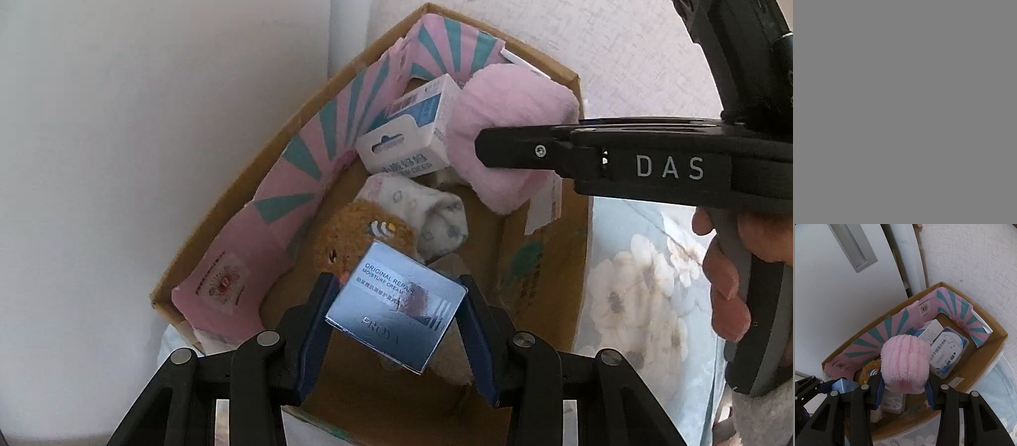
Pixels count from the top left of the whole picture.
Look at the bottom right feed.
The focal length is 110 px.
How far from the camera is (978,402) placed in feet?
0.174

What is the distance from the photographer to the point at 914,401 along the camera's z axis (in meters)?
0.184

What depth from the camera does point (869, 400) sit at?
62 millimetres

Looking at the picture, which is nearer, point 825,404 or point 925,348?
point 825,404

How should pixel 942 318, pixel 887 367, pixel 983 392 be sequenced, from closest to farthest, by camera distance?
pixel 887 367 → pixel 983 392 → pixel 942 318

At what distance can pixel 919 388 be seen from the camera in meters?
0.093

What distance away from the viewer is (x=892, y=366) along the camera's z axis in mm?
90

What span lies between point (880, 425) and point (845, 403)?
18.7 centimetres

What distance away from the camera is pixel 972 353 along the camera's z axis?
0.195 m

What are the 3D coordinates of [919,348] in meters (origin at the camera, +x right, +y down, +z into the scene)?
(0.013, 0.014, 0.102)

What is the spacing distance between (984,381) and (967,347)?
87 millimetres

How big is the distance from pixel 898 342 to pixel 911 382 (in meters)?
0.042

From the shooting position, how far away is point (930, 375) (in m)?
0.094

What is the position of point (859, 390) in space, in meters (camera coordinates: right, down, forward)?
(-0.036, 0.042, 0.067)

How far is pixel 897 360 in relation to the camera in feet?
0.304

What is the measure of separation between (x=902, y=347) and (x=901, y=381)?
3.3 centimetres

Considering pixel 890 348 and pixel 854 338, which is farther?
pixel 854 338
